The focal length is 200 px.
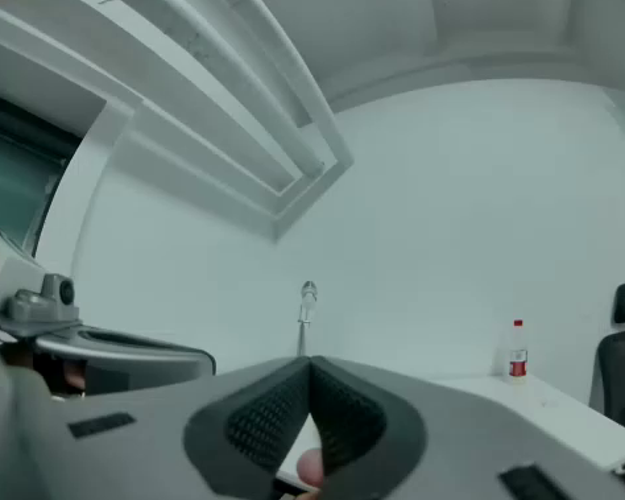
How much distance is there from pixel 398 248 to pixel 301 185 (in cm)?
72.7

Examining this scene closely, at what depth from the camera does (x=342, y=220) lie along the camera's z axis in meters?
1.037

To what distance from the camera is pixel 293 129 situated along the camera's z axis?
35.75 inches

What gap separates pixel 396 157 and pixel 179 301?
4.036 feet

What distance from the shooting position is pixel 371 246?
3.037 feet

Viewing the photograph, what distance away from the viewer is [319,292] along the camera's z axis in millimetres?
989

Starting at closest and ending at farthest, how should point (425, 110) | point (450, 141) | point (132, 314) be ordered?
point (132, 314)
point (450, 141)
point (425, 110)

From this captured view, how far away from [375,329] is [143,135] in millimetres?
1288

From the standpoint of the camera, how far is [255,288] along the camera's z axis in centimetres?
102.2

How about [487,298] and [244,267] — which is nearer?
[487,298]

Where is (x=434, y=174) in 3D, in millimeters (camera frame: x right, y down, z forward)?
(593, -369, 861)

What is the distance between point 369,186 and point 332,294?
593 millimetres

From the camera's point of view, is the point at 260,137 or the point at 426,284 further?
the point at 260,137

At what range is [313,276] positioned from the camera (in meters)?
1.031

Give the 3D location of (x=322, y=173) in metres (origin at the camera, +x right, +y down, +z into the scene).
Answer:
(0.063, -0.473, 1.191)

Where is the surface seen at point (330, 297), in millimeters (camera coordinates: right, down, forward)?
(88, 232, 955)

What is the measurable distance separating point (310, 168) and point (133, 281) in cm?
104.7

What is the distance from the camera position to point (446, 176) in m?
0.831

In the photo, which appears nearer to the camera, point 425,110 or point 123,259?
point 123,259

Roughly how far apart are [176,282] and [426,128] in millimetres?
1437

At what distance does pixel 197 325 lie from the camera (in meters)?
0.710

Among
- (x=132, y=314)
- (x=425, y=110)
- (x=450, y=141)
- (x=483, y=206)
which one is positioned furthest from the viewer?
(x=425, y=110)

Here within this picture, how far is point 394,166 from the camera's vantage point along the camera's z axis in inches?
38.27
